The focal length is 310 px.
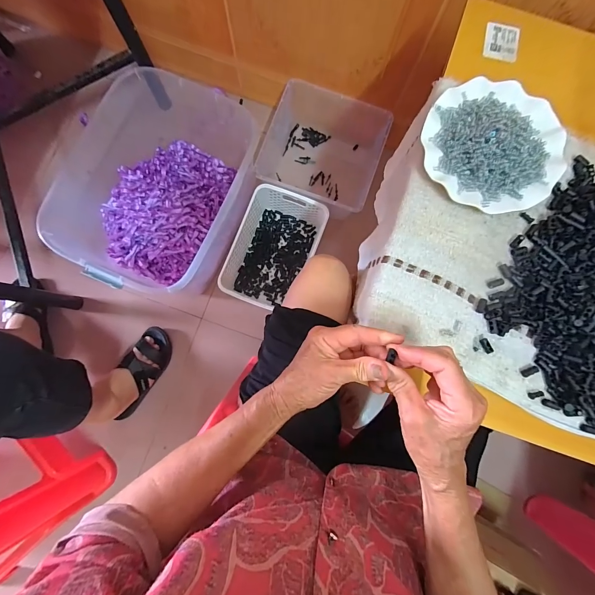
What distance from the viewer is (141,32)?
0.808 m

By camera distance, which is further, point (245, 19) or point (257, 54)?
point (257, 54)

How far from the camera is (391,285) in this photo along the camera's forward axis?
39.5cm

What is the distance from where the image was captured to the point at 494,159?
38.4 centimetres

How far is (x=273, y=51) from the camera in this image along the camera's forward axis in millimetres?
767

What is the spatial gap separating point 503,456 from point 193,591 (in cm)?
92.7

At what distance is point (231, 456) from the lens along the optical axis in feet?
1.066

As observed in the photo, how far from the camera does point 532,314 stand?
386 mm

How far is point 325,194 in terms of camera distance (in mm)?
924

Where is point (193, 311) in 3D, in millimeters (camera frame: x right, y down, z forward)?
(-294, 39, 867)

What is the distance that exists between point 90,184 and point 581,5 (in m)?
1.132

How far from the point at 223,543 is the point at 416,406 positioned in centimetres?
19.6

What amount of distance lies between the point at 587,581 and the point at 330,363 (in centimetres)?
88.1

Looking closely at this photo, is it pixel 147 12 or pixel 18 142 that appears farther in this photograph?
pixel 18 142

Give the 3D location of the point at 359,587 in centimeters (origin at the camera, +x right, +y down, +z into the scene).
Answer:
(5.3, 24.8, 26.4)

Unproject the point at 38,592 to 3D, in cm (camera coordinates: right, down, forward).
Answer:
(-16.9, 19.2, 20.1)

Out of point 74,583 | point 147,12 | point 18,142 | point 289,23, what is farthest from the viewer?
point 18,142

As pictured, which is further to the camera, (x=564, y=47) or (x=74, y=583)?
(x=564, y=47)

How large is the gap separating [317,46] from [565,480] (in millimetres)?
1308

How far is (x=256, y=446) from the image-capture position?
0.332 meters

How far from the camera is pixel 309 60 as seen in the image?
0.758 meters

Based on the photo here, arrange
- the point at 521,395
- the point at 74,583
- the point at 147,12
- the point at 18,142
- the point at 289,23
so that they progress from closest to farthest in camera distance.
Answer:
the point at 74,583 → the point at 521,395 → the point at 289,23 → the point at 147,12 → the point at 18,142

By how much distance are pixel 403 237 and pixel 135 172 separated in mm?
726
